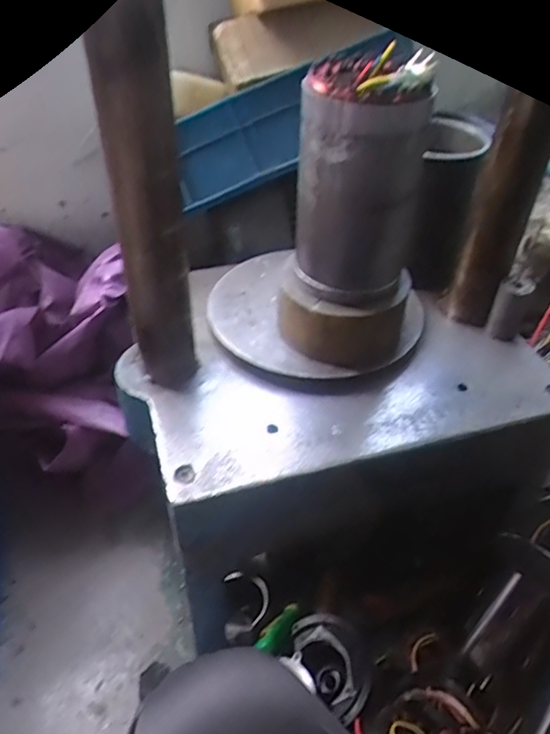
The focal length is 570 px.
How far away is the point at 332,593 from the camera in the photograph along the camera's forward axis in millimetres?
882

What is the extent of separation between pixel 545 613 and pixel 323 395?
433 mm

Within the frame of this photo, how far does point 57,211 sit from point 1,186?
102 mm

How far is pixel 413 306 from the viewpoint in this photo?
0.677 metres

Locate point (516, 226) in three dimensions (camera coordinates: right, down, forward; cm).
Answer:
(27.0, -15.8, 63.8)

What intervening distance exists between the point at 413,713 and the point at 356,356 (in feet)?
1.439

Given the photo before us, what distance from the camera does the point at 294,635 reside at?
2.552 ft

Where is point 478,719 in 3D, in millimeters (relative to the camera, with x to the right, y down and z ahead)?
(237, 411, 663)

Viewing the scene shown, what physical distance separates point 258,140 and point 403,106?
37.1 centimetres

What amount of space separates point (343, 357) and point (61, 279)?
613 millimetres

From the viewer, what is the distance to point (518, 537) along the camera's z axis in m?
0.774

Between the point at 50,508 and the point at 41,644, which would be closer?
the point at 41,644

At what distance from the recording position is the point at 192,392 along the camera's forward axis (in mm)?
637

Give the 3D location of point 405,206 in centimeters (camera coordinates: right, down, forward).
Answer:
(13.3, -16.4, 58.1)

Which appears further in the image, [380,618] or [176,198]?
[380,618]

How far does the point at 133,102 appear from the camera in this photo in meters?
0.436

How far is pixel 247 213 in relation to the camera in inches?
38.23

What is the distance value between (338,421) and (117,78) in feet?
1.218

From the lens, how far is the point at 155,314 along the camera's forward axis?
0.568m

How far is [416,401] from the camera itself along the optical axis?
62.1cm

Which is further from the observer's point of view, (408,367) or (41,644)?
(41,644)

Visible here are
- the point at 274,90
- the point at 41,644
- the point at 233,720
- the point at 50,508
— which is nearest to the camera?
the point at 233,720

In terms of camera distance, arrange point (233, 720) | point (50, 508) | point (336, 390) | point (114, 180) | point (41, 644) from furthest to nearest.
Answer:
point (50, 508) → point (41, 644) → point (336, 390) → point (114, 180) → point (233, 720)
